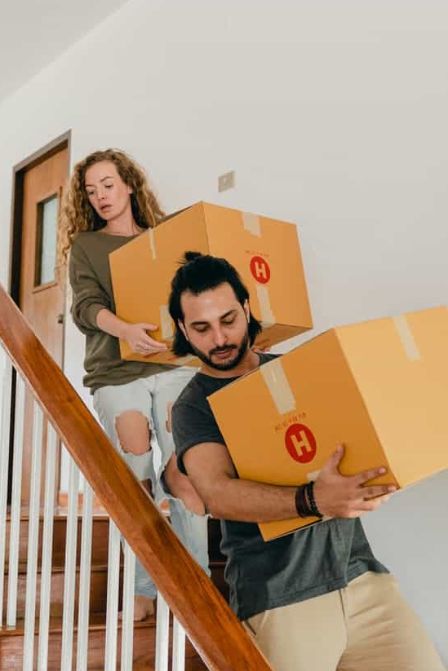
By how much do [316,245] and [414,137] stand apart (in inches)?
20.5

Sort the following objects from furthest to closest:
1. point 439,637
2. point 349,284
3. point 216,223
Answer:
point 349,284 > point 439,637 > point 216,223

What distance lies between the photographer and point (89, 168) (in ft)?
8.99

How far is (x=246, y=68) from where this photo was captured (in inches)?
145

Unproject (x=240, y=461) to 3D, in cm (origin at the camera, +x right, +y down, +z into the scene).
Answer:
(3, 24, 182)

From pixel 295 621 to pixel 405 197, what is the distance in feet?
5.02

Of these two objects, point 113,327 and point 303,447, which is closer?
point 303,447

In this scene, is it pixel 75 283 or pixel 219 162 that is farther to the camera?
pixel 219 162

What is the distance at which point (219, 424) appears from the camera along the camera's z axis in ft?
6.00

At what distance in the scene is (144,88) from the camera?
4366 mm

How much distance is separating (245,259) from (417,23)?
45.0 inches

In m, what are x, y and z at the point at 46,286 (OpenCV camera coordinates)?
(-0.97, -0.26, 5.30)

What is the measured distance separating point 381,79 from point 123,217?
0.94 metres

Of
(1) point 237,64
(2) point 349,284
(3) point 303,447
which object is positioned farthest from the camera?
(1) point 237,64

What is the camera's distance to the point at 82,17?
15.6 feet

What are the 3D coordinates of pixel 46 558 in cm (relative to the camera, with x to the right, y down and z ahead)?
(-42, 53, 226)

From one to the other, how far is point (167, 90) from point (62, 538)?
2116mm

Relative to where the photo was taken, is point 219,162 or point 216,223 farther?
point 219,162

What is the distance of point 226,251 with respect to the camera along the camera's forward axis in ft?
7.20

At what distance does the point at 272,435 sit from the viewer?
1747 millimetres

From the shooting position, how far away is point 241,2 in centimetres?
376

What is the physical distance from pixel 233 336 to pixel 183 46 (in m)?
2.45

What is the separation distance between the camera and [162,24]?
427 cm
